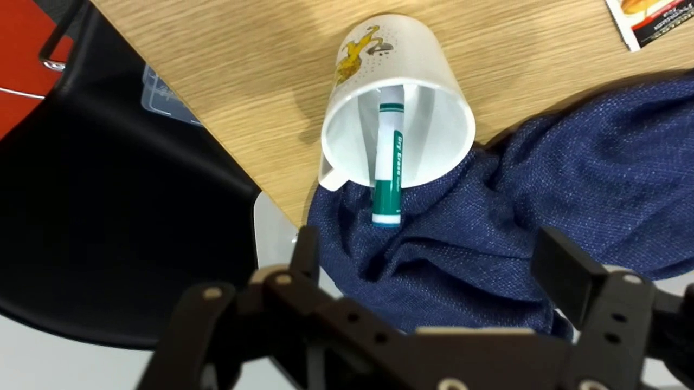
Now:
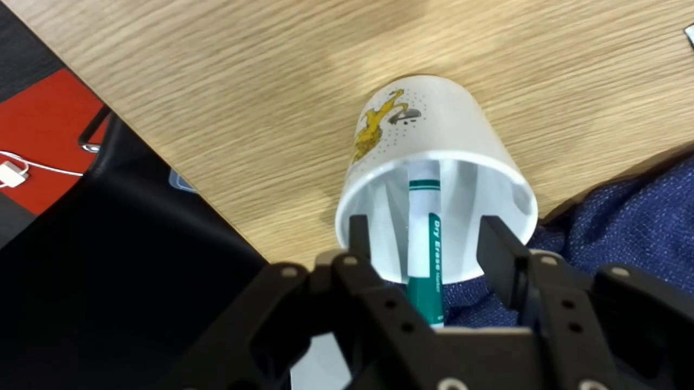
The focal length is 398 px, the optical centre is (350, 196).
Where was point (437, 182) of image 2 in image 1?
[401, 105]
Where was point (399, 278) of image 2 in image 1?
[367, 182]
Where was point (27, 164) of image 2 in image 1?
out of view
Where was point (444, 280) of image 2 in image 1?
[403, 184]
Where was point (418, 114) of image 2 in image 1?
[391, 47]
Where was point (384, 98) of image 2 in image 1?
[363, 32]
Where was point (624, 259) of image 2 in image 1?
[542, 178]
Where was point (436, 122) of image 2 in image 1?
[405, 55]
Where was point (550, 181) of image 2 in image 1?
[492, 112]
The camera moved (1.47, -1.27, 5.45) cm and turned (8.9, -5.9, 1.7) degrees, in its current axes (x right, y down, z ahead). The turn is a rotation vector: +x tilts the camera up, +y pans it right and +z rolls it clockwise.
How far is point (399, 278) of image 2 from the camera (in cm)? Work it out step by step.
Same point in image 1: (367, 182)
Lens distortion: small
Without the rotation = (367, 182) rotated by (-8.9, 5.9, -1.7) degrees = (409, 243)
Shift in y = 243 - 278 = -35 px
Pixels from centre = 243 - 196 = 47 px
Depth = (focal length * move down - pixels from centre * move ahead) / shift = (398 * (-1.27) - 47 * 5.45) / (-35) = (-505.46 - 256.15) / (-35) = -761.61 / (-35) = 21.8 cm
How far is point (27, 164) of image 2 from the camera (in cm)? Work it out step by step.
Same point in image 1: out of view, so can't triangulate
Depth by eye ~ 126.2 cm
